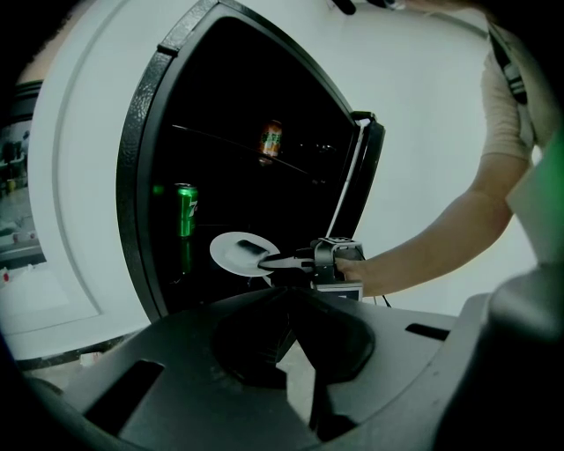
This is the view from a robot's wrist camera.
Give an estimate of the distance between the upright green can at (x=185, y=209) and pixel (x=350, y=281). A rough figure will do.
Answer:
12 in
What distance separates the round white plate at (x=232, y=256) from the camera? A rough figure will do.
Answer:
10 in
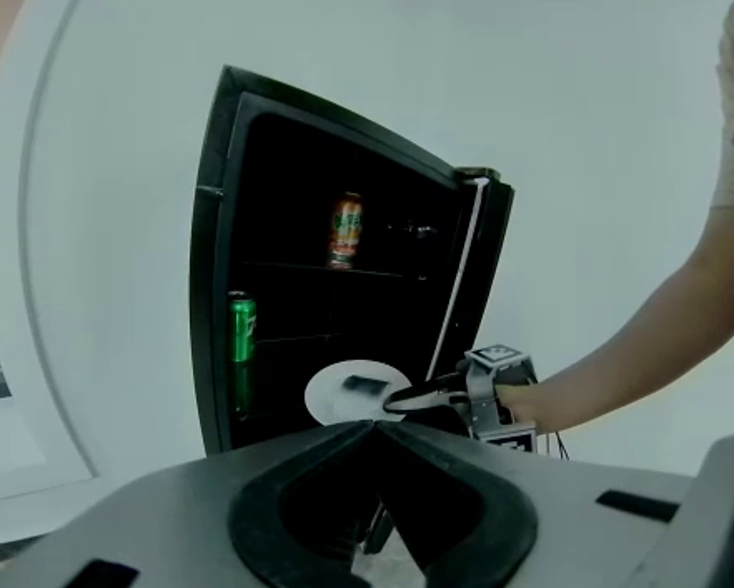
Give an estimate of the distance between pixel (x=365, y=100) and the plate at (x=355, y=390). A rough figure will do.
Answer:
30 in
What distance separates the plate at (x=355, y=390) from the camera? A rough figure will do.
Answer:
13 in
